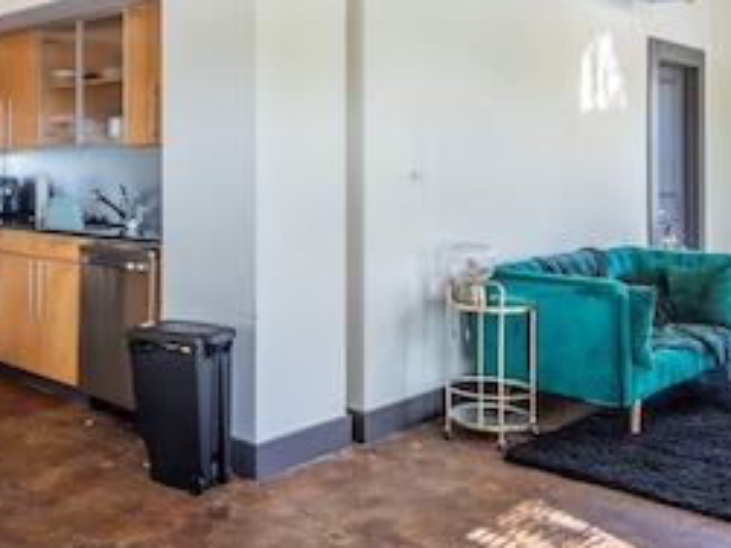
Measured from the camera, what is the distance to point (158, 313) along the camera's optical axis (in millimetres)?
4481

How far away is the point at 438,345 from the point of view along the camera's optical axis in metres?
4.98

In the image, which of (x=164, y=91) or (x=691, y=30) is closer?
(x=164, y=91)

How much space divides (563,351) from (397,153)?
50.2 inches

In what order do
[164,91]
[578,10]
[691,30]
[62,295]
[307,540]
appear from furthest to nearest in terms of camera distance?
[691,30] → [578,10] → [62,295] → [164,91] → [307,540]

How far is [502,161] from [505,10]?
90 cm

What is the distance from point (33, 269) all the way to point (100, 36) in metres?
1.50

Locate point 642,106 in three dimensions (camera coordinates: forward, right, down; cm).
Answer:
(695, 201, -127)

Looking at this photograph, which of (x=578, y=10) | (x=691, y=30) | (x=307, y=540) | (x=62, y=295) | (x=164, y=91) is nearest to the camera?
(x=307, y=540)

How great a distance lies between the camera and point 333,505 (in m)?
3.72

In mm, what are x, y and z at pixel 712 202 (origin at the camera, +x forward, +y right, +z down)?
(8381, 2973, -664)

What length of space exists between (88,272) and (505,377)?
2.28m

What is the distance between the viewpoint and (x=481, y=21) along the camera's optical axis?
16.9 ft

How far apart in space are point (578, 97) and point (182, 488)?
3825mm

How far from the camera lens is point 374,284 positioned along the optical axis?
4466 millimetres

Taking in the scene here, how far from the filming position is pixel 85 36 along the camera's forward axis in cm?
534

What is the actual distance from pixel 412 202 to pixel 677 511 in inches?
71.8

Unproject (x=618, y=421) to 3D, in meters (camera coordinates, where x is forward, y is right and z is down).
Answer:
(5.02, 1.28, 0.74)

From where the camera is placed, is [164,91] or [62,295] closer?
[164,91]

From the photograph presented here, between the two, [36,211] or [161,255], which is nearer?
[161,255]

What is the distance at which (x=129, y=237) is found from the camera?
190 inches

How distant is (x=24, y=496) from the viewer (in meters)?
3.64

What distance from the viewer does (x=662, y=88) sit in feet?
25.5
